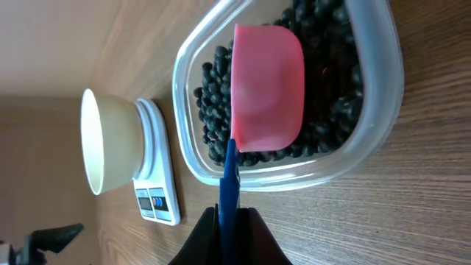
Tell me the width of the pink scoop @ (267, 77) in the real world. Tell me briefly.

Around 37mm across.

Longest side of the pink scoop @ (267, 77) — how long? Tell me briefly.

66mm, roughly.

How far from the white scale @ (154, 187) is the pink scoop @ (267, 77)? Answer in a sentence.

I get 335mm.

